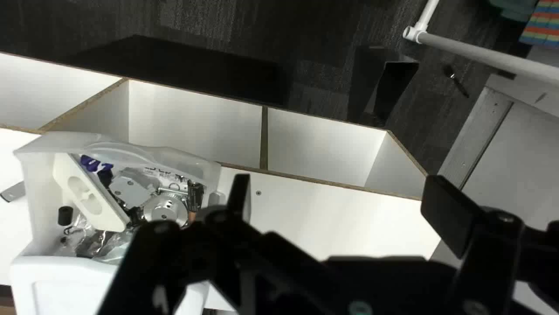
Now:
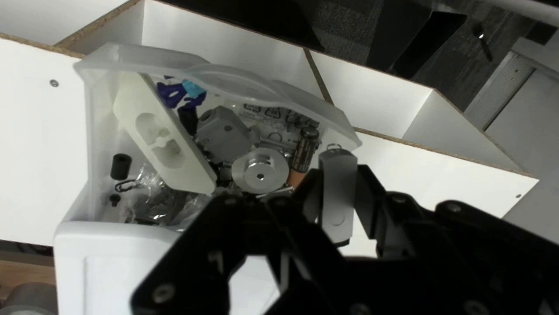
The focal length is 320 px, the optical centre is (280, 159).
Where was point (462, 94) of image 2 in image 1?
[446, 130]
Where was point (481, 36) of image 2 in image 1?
[452, 76]
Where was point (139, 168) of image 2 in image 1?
[77, 216]
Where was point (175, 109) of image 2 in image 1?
[96, 172]
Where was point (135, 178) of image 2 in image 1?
[75, 224]
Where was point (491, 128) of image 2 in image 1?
[482, 159]
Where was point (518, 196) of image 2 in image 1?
hidden
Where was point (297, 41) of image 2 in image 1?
[258, 101]
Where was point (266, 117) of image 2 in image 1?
[160, 172]
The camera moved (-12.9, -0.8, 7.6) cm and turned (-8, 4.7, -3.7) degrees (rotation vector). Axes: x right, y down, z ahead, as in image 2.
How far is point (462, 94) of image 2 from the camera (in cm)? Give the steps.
Same point in image 1: (446, 130)
Lens distortion: small
Without the rotation = (446, 130) rotated by (8, -4.7, 3.7) degrees = (420, 96)
Shift in x = 420 - 462 = -42 px
Pixels from centre = 420 - 280 = 140 px
Depth = (focal length × move right - pixels from centre × move ahead) / shift = (320 × (-12.9) - 140 × 7.6) / (-42) = (-4128 - 1064) / (-42) = -5192 / (-42) = 123.6 cm
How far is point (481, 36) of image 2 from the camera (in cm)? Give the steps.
Same point in image 1: (452, 76)
Lens distortion: small
Without the rotation = (452, 76) rotated by (8, -4.7, 3.7) degrees = (433, 41)
Shift in x = 433 - 481 = -48 px
Pixels from centre = 433 - 280 = 153 px
Depth = (focal length × move right - pixels from centre × move ahead) / shift = (320 × (-12.9) - 153 × 7.6) / (-48) = (-4128 - 1162.8) / (-48) = -5290.8 / (-48) = 110.2 cm
